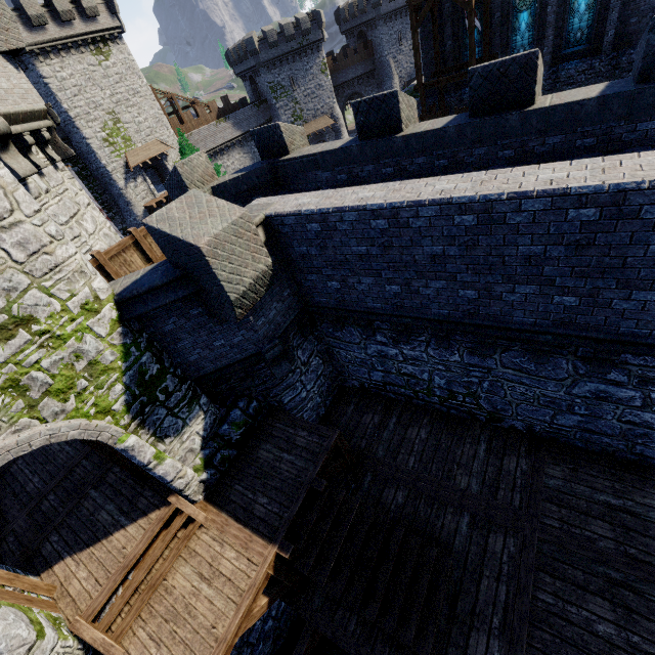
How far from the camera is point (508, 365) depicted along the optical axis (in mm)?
7594

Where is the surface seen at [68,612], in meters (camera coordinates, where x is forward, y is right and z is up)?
(6.60, -5.23, -5.74)

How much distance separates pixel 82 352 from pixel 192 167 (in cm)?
758

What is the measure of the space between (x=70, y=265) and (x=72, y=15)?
39897 millimetres

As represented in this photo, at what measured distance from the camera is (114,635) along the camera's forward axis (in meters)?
6.42

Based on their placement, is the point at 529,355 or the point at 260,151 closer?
the point at 529,355

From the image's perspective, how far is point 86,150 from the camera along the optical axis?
1288 inches

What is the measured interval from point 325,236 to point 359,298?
5.45ft

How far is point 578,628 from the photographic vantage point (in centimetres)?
614

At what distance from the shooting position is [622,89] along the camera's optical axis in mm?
6250

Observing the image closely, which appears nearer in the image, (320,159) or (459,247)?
(459,247)

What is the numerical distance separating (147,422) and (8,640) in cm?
373

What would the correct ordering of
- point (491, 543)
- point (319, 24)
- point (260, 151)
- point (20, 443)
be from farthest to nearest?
point (319, 24) > point (260, 151) > point (491, 543) > point (20, 443)

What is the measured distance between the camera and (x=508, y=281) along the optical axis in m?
5.62

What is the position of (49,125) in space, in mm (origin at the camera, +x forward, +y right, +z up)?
(9820, -8332, 6061)

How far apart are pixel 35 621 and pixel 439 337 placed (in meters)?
9.60

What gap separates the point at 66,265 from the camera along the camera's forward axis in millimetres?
5531

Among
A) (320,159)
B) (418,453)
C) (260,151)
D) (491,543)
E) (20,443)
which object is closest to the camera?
(20,443)

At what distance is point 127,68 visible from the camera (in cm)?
3384

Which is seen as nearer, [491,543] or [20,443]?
[20,443]

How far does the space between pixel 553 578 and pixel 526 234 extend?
700cm

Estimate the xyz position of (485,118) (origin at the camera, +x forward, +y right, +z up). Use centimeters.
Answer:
(750, 362, 480)

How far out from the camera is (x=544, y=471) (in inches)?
322
